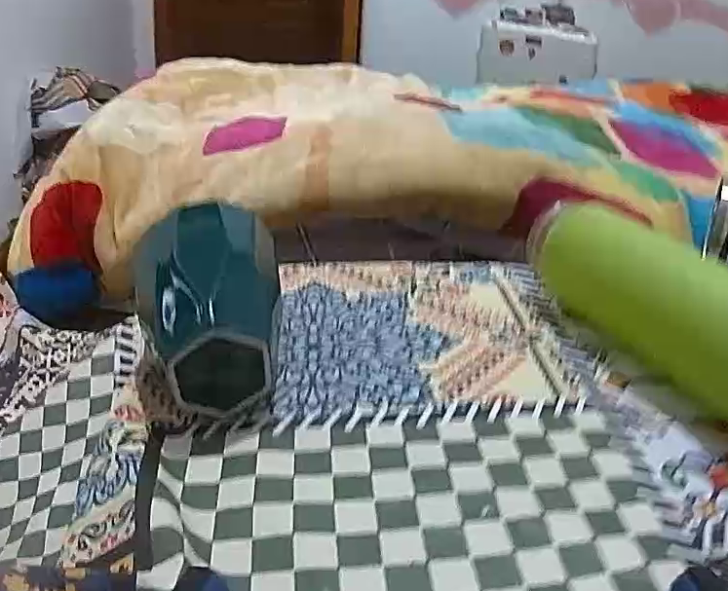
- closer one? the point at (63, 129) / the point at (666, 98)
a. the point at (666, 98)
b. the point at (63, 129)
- a.
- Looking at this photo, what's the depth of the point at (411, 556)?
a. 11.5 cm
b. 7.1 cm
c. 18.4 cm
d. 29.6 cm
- c.
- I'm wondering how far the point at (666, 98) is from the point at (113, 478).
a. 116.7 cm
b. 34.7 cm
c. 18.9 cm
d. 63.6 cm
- a.
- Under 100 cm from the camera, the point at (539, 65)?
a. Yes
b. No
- b.
